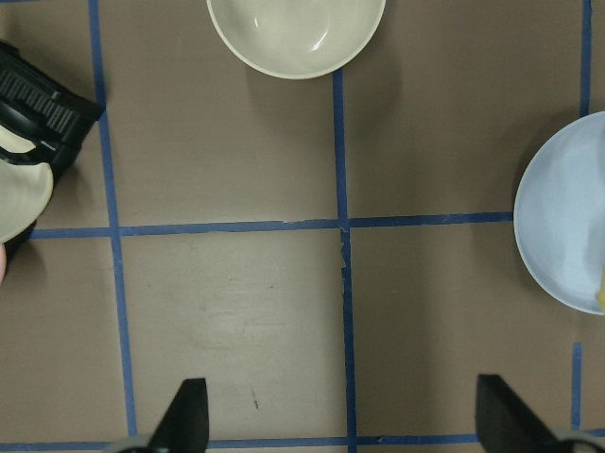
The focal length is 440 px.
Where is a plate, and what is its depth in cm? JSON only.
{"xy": [560, 203], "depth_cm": 48.9}
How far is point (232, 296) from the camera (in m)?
0.487
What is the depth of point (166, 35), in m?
0.470
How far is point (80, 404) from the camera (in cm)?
49.1
